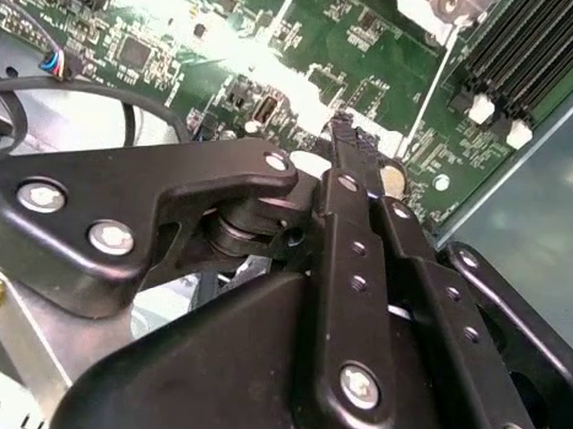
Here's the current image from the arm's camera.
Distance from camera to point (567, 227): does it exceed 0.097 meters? yes
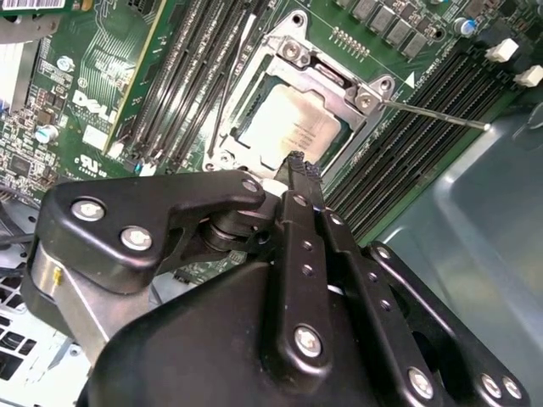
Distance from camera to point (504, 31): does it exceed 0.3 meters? no
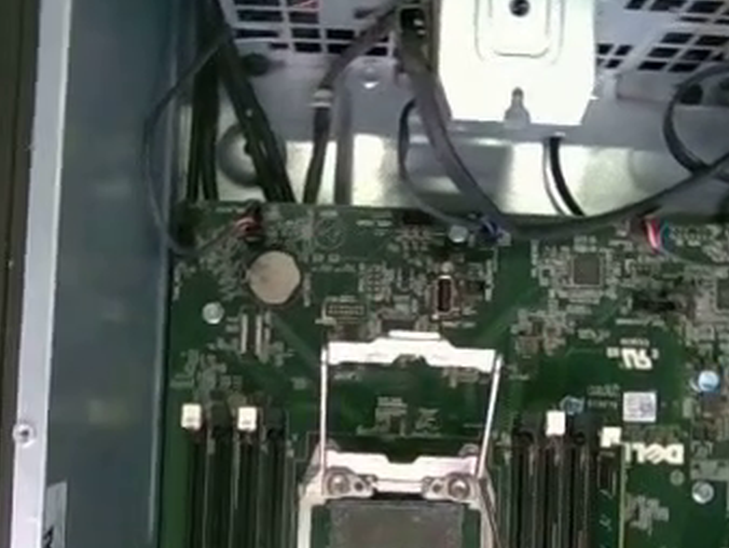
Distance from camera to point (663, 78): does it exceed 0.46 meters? no
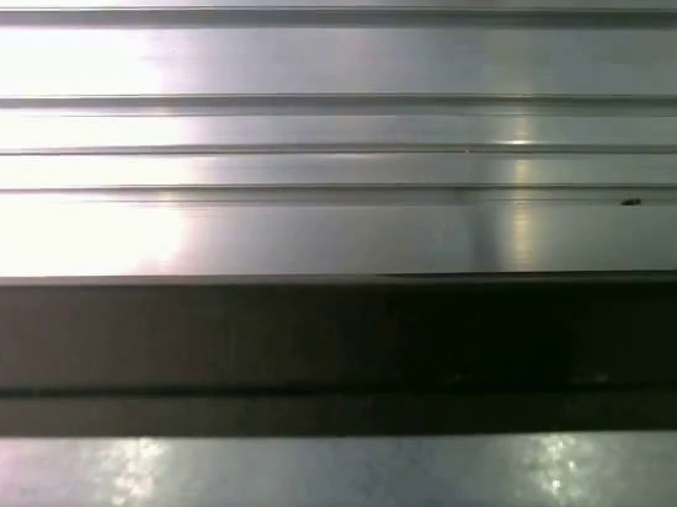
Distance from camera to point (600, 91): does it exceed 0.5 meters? no
